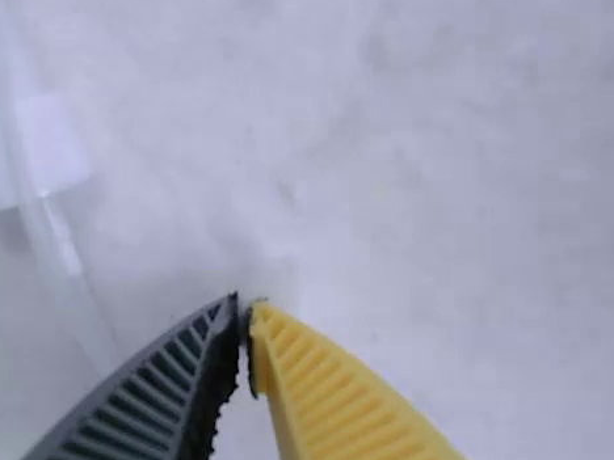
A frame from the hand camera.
The depth of point (225, 87) is 12 cm.
The distance of point (81, 77) from point (373, 288) is about 8 cm.
Looking through the camera, point (327, 42) is about 11 cm away.
A string stretched from point (471, 72) to point (225, 87) would measure 5 cm.
In this photo, of point (81, 77) and point (612, 440), the more distant one is point (612, 440).
Measured from the camera, point (373, 288) is 13 cm away.
